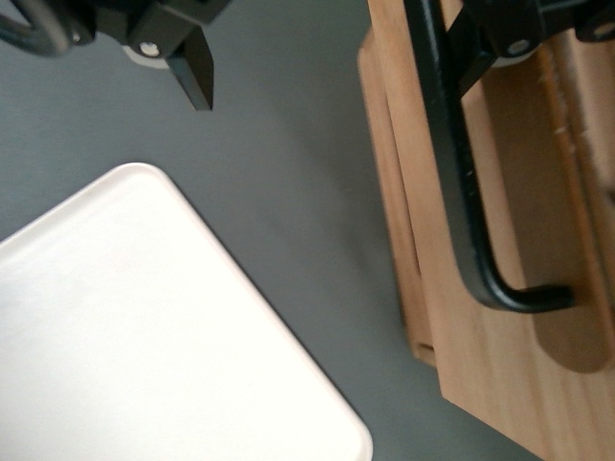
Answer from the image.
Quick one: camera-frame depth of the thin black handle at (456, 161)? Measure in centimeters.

11.5 centimetres

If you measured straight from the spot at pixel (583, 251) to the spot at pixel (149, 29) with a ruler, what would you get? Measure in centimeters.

14.3 centimetres

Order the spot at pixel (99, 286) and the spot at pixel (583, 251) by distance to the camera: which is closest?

the spot at pixel (583, 251)

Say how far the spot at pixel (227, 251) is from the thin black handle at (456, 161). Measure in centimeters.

29.2 centimetres

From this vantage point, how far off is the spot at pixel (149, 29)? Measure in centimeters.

8.8 centimetres

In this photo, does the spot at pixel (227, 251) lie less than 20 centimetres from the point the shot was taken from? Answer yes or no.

no

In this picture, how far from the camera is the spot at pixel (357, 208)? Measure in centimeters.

40.6 centimetres

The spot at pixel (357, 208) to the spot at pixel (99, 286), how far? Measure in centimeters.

27.1 centimetres

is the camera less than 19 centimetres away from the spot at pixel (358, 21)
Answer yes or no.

no

